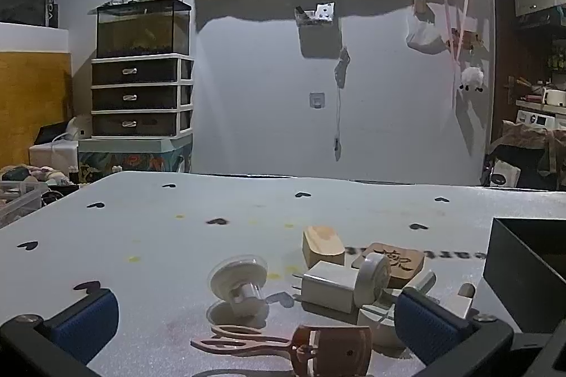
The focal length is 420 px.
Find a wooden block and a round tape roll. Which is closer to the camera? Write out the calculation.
Wooden block: pixel (322, 243), depth ≈ 44.5 cm
Round tape roll: pixel (372, 274), depth ≈ 33.2 cm
Depths: 33.2 < 44.5
Answer: round tape roll
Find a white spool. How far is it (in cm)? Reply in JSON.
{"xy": [238, 280], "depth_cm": 34.7}
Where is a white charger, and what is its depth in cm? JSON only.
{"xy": [328, 285], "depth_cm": 35.2}
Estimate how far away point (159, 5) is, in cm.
128.8
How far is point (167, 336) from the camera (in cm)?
31.5
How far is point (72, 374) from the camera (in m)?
0.070
